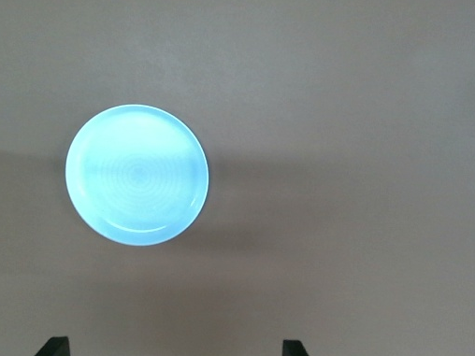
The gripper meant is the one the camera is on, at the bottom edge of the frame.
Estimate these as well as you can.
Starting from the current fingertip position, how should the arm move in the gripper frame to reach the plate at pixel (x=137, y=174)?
Left: 74 mm / up: 79 mm / forward: 336 mm.

